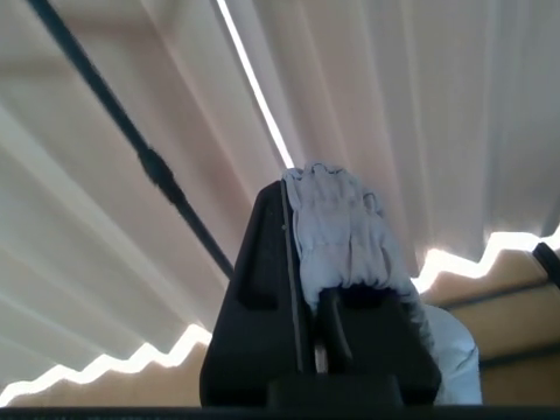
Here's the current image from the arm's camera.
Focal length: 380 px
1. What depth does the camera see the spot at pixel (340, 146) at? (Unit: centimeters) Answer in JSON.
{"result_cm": 79.1}
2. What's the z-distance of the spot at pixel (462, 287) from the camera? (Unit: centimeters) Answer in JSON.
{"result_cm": 109.6}
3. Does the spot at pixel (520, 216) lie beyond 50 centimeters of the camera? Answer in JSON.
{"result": true}
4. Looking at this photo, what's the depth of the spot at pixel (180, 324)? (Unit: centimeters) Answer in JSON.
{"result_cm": 123.0}
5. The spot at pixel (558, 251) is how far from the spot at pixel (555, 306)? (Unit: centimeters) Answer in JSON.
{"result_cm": 16.2}
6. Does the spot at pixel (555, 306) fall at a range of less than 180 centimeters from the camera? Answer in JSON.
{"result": true}
